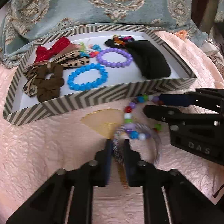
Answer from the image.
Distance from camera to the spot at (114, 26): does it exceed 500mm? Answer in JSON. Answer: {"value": false}
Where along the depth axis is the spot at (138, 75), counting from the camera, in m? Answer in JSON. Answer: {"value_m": 0.174}
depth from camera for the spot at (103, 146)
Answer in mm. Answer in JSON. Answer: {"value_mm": 119}
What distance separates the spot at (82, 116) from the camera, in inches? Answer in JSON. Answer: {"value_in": 5.3}
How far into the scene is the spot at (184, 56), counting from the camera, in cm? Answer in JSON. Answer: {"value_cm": 24.4}
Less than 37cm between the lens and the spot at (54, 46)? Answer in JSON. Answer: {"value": true}
